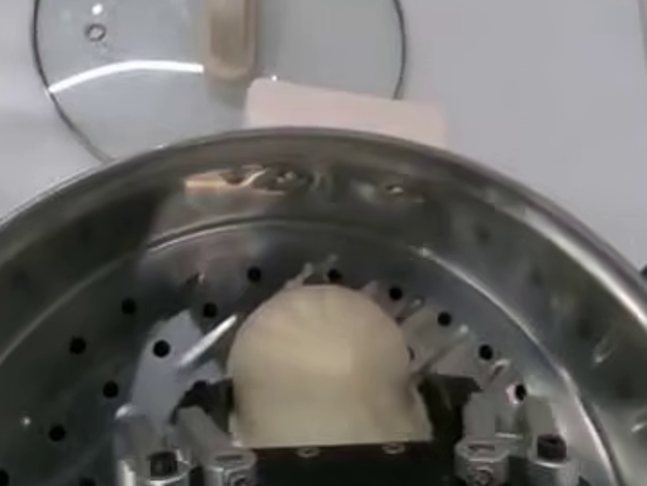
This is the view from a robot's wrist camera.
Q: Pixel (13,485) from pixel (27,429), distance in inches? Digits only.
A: 0.8
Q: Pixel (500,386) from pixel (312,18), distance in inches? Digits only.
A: 12.7
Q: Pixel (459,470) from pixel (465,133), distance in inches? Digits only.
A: 13.9
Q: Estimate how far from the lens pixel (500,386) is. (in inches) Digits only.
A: 10.0
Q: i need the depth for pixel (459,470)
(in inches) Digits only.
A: 6.0
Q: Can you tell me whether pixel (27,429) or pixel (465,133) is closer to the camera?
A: pixel (27,429)
